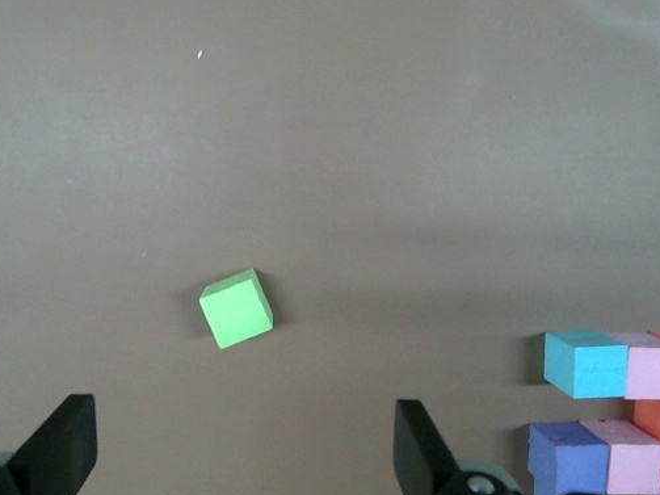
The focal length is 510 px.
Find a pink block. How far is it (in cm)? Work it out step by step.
Location: (637, 456)
Endpoints: (623, 420), (623, 494)
Apparent size = 494 - 420 = 74 px
Actual size: about 8.5 cm
Distance = focal length * actual size / apparent size = 510 * 8.5 / 74 = 58.6 cm
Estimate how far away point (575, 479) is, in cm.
56.9
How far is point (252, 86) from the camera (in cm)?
57.7
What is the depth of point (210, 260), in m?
0.595
